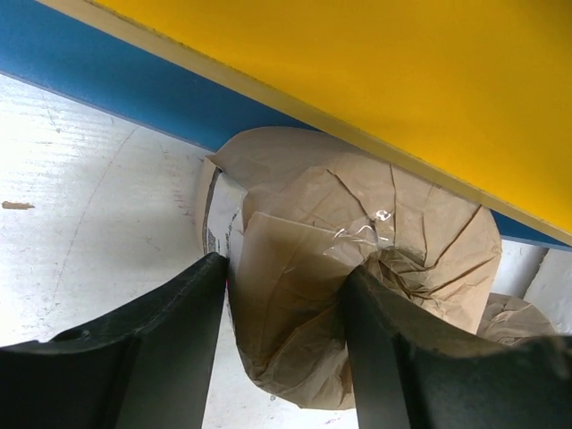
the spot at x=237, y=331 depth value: 13 cm.
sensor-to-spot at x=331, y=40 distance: 8 cm.
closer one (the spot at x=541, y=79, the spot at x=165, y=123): The spot at x=541, y=79.
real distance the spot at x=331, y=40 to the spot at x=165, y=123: 13 cm.
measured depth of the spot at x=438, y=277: 14 cm.
